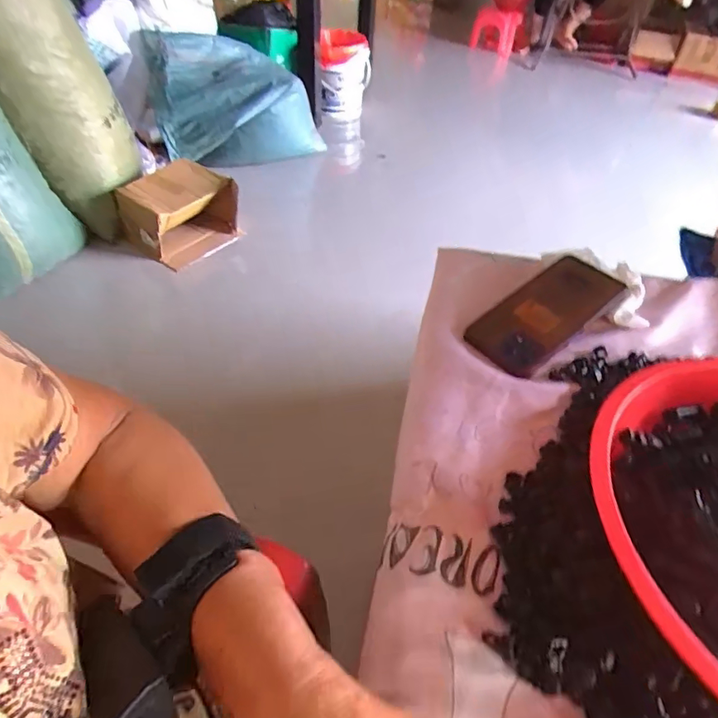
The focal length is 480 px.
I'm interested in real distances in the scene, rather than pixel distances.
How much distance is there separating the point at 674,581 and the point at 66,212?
4.453 feet

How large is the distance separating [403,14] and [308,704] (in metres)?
2.042

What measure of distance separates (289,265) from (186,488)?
5.006ft

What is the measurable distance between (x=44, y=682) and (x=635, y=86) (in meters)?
2.451

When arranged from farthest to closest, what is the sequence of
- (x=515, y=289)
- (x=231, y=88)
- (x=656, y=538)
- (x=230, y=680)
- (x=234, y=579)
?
(x=231, y=88)
(x=515, y=289)
(x=656, y=538)
(x=234, y=579)
(x=230, y=680)

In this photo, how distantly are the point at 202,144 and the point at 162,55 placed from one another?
0.660 ft

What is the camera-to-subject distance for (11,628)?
0.184m

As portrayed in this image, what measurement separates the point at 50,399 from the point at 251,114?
1.045m

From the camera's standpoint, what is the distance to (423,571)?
30.9cm

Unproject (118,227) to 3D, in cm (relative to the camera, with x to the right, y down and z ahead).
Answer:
(-60.0, -32.7, 120.2)

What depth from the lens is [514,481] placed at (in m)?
0.352

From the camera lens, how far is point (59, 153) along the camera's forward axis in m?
1.124

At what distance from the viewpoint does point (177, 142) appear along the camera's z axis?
1237 millimetres

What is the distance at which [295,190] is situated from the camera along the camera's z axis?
1.458 meters

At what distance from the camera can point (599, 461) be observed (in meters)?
0.268

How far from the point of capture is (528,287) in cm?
47.6

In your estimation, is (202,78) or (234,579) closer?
(234,579)

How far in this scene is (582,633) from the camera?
0.275 m

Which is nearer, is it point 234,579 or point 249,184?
point 234,579

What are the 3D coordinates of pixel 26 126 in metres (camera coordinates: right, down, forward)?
(-0.770, -0.536, 1.112)

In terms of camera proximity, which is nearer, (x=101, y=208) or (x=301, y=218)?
(x=101, y=208)

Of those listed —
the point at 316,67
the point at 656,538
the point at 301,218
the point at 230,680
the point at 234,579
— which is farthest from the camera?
the point at 301,218

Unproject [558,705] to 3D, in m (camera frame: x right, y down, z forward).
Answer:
(0.111, 0.192, 0.266)
